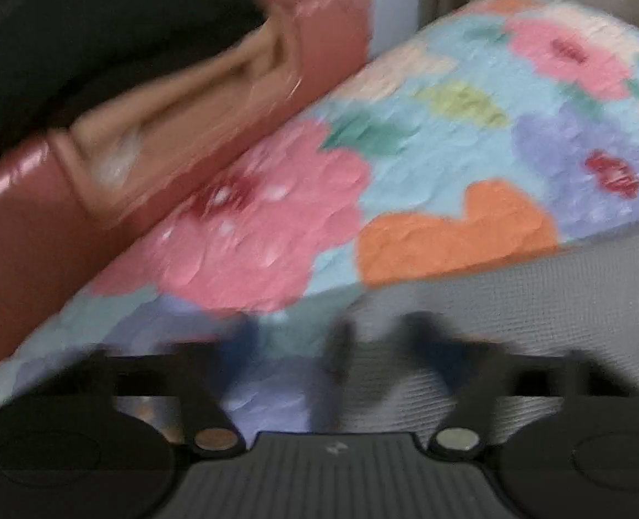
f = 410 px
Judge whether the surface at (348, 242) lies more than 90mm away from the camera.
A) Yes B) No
A) Yes
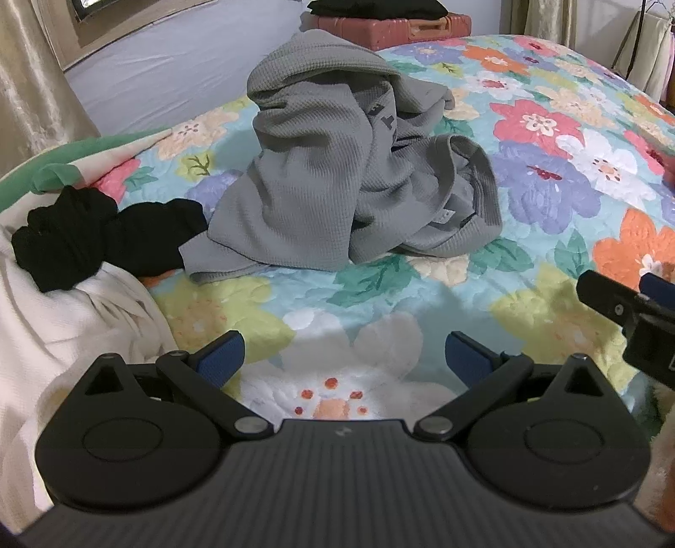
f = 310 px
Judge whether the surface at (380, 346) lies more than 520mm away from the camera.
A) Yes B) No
B) No
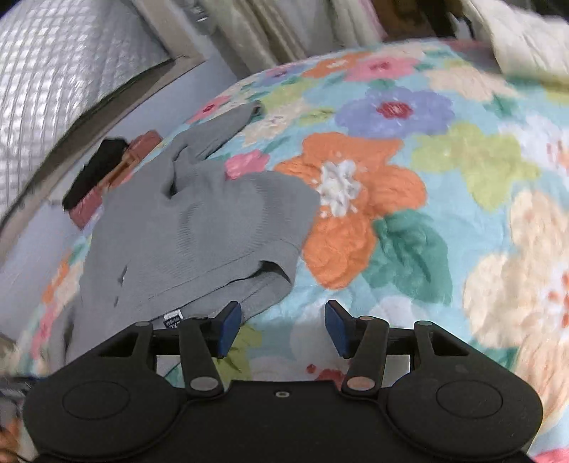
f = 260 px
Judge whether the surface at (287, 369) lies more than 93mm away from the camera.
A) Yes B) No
A) Yes
